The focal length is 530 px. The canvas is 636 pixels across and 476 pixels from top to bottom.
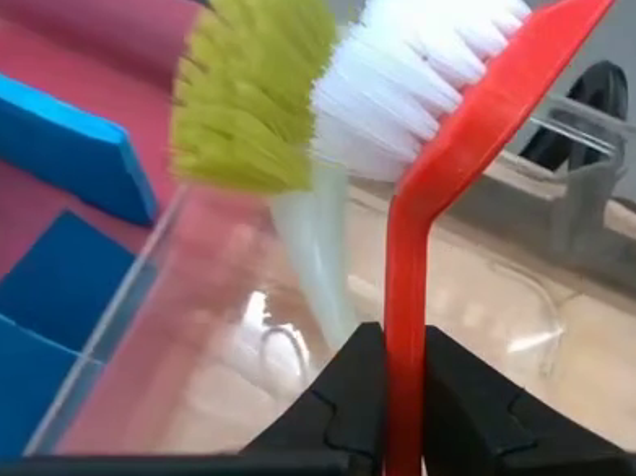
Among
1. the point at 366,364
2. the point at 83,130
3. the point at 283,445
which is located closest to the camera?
the point at 283,445

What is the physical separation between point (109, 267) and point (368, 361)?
6.59 inches

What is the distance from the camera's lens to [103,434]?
20.7 centimetres

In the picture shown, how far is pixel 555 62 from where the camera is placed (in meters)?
0.079

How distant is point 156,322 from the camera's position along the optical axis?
22.8cm

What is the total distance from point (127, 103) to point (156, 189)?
2.01 inches

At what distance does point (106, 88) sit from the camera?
268 mm

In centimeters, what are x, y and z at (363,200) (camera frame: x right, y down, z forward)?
(2.2, -1.8, 25.3)

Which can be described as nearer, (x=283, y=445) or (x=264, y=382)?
(x=283, y=445)

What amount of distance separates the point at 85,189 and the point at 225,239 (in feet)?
0.208

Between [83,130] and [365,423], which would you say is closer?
[365,423]

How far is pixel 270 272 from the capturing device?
0.788 feet

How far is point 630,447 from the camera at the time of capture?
234 mm

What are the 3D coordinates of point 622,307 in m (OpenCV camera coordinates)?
(0.148, 0.034, 0.246)

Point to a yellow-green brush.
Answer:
(254, 106)

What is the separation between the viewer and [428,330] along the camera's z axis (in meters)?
0.100

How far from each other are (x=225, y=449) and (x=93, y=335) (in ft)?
0.231

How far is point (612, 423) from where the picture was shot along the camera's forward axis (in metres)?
0.239
